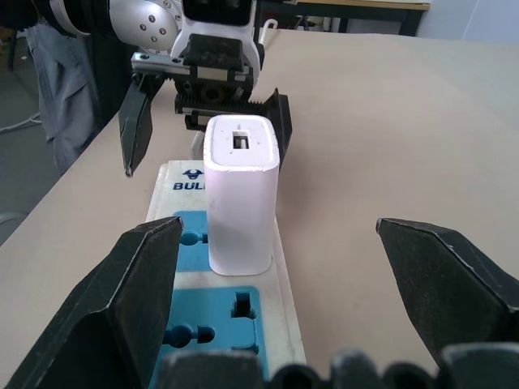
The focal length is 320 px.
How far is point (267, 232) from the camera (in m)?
0.117
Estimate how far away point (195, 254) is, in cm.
13.1
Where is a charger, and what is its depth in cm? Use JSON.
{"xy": [241, 194], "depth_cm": 10.8}
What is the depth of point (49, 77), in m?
0.823
